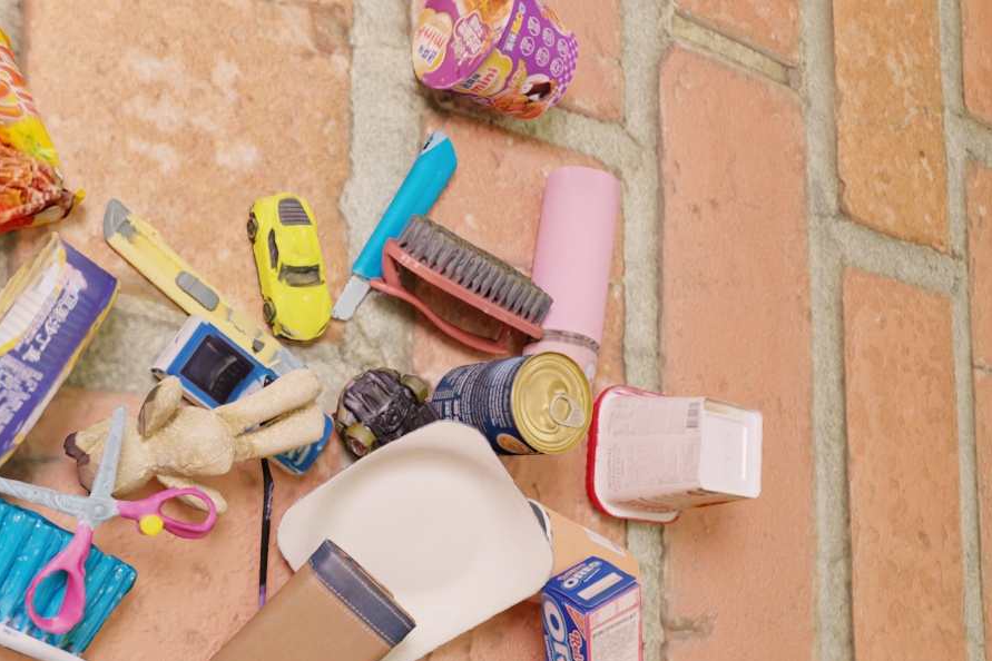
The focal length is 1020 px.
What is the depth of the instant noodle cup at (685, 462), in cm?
87.3
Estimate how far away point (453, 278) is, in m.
0.75
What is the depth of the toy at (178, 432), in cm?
63.8
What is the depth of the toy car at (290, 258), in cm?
72.2
